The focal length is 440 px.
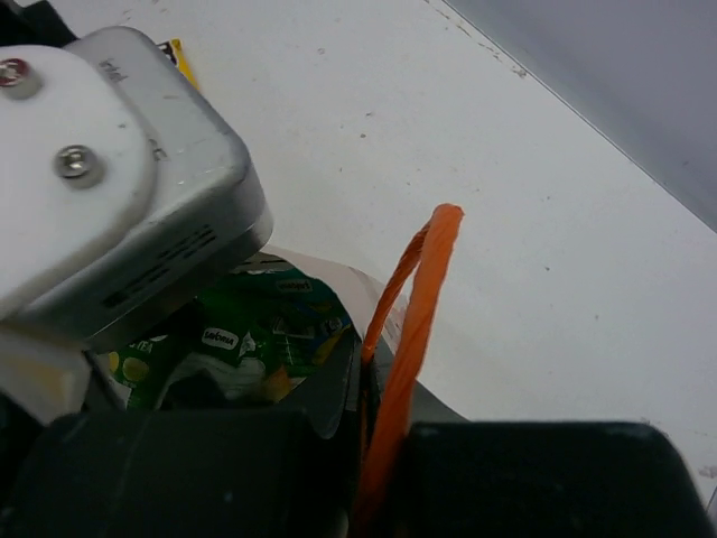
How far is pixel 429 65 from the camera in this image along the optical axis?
0.50m

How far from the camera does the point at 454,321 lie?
44.9 centimetres

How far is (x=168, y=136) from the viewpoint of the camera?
0.07 m

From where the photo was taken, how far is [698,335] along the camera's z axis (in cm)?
49.6

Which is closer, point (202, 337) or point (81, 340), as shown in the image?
point (81, 340)

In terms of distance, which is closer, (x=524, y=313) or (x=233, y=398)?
(x=233, y=398)

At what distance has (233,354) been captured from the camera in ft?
0.72

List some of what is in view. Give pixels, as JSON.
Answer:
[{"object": "orange handle", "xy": [415, 303]}]

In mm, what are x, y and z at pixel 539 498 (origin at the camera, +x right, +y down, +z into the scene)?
(12, 15, 29)

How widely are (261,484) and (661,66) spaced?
58.9 cm

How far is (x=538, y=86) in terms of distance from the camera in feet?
1.71

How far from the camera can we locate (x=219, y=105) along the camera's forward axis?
1.474ft

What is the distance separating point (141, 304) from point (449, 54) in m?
0.53

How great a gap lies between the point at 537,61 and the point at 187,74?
0.40m

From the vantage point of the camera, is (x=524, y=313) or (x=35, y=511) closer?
(x=35, y=511)

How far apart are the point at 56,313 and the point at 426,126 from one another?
46.9cm

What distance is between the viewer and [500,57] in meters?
0.52

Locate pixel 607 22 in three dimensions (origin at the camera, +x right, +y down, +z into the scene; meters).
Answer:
(0.256, -0.270, 0.464)
